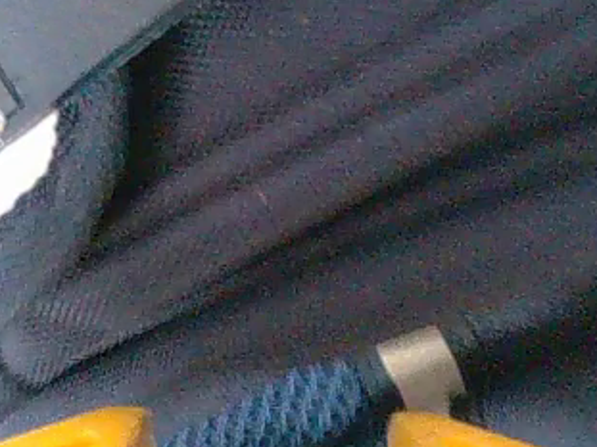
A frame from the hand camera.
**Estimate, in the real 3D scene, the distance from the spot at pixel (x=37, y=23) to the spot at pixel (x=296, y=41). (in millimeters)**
30 millimetres

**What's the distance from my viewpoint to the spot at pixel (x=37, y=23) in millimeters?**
76 millimetres

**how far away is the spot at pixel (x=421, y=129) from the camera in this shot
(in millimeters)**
90 millimetres

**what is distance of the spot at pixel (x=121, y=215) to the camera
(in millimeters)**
101 millimetres

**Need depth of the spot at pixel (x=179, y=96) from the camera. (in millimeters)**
94 millimetres

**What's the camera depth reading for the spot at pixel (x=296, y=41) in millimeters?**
89 millimetres

